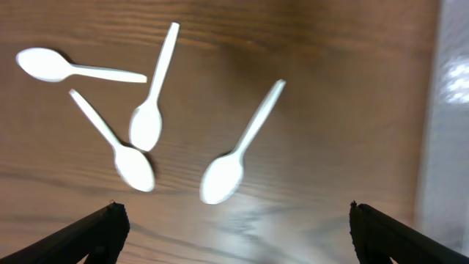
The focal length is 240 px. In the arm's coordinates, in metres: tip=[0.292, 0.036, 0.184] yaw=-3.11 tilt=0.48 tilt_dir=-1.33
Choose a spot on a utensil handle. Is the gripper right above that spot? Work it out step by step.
Utensil handle: pixel (269, 101)
Where the gripper would land: (252, 161)
Gap right in the image ≈ 0.019 m
Gap up in the image ≈ 0.072 m
Image right, in the arm's axes = (cos(yaw), sin(yaw)) = (cos(-3.11), sin(-3.11)) = (-1.000, -0.032)
Image up, in the arm's axes = (-sin(yaw), cos(yaw)) = (0.032, -1.000)
Move = gap right × image right + gap up × image up = 0.019 × (-1.000, -0.032) + 0.072 × (0.032, -1.000) = (-0.017, -0.073) m
Target = tip + move = (0.292, 0.036) + (-0.017, -0.073) = (0.275, -0.037) m
Length of the move = √((-0.017)² + (-0.073)²) = 0.075 m
Lined up (within 0.02 m)? 0.075 ≥ 0.02, so no
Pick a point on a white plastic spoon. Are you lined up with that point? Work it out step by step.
White plastic spoon: pixel (41, 61)
Where the gripper would land: (252, 161)
Gap right in the image ≈ -0.289 m
Gap up in the image ≈ 0.129 m
Image right, in the arm's axes = (cos(yaw), sin(yaw)) = (cos(-3.11), sin(-3.11)) = (-1.000, -0.032)
Image up, in the arm's axes = (-sin(yaw), cos(yaw)) = (0.032, -1.000)
Move = gap right × image right + gap up × image up = -0.289 × (-1.000, -0.032) + 0.129 × (0.032, -1.000) = (0.293, -0.120) m
Target = tip + move = (0.292, 0.036) + (0.293, -0.120) = (0.585, -0.084) m
Length of the move = √(0.293² + (-0.120)²) = 0.317 m
Lined up (within 0.02 m)? 0.317 ≥ 0.02, so no
